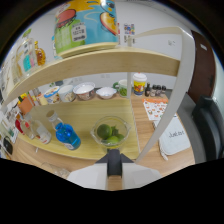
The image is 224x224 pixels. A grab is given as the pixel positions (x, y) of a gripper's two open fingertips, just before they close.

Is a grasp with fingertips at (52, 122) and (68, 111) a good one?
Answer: No

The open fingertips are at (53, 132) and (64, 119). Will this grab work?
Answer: Yes

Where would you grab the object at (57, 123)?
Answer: [[50, 132], [67, 120]]

